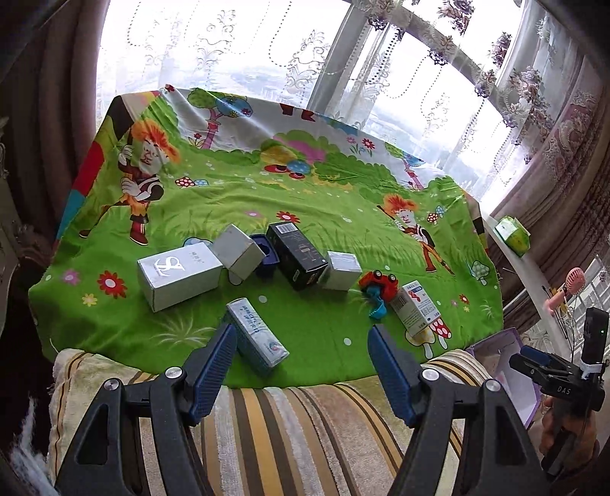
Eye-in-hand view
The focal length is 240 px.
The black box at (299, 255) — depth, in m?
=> 0.281
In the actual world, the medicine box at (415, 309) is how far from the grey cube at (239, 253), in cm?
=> 23.8
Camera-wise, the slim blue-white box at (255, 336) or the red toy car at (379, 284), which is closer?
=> slim blue-white box
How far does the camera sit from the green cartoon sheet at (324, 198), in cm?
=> 48.4
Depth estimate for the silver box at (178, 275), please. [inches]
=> 7.9
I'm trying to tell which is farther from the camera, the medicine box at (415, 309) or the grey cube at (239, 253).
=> medicine box
